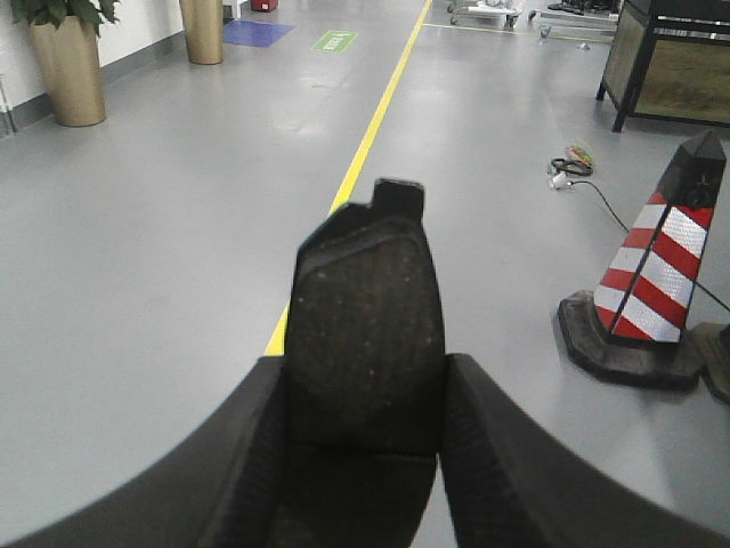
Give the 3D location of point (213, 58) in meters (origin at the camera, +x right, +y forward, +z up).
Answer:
(-1.077, 4.053, 1.415)

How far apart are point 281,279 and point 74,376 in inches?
26.67

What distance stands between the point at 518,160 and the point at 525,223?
0.68 metres

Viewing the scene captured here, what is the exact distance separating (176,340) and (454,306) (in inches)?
34.18

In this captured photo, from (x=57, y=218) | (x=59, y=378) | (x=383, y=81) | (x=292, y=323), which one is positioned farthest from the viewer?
(x=383, y=81)

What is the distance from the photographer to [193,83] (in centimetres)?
366.5

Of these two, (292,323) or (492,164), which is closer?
(292,323)

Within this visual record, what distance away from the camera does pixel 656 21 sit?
117.95 inches

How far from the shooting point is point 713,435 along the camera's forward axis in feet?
4.81

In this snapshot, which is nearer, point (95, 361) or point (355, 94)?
point (95, 361)

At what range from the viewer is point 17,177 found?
7.947 ft

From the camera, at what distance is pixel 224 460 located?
8.2cm

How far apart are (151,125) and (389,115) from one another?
1337 mm

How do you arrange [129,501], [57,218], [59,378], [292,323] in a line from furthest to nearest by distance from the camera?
[57,218] > [59,378] > [292,323] > [129,501]

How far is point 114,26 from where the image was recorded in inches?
136.40

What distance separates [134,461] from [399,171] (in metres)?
1.80

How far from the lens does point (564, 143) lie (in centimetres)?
315.6

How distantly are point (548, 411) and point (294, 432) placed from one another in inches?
59.73

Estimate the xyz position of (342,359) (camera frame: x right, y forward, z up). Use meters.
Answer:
(-0.004, 0.117, -0.021)

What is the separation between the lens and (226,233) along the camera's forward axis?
6.986ft

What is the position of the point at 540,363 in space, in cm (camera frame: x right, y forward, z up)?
(51.3, 165.2, -31.4)

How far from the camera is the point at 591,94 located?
155.84 inches
